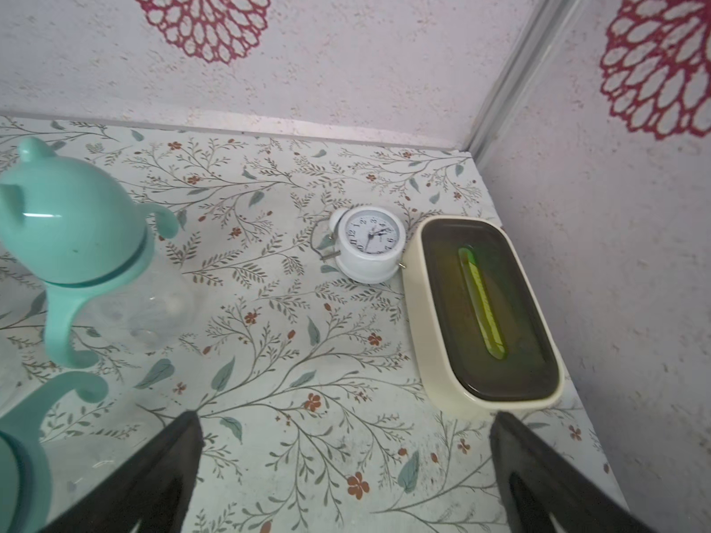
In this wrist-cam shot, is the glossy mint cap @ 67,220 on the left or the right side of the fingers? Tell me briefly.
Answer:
Looks like left.
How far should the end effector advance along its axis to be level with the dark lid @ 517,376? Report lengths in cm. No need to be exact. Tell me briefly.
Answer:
Estimated 13 cm.
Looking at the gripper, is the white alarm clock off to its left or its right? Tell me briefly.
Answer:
The white alarm clock? right.
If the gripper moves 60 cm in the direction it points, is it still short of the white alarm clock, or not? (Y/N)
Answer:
N
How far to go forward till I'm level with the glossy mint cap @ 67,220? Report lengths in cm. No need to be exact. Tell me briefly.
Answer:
About 9 cm along the axis.
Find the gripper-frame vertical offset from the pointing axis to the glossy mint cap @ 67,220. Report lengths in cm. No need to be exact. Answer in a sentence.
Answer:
It's 3 cm up.
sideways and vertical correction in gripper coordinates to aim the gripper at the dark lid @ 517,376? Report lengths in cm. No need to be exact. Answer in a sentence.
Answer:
Move the gripper 15 cm right and 12 cm down.
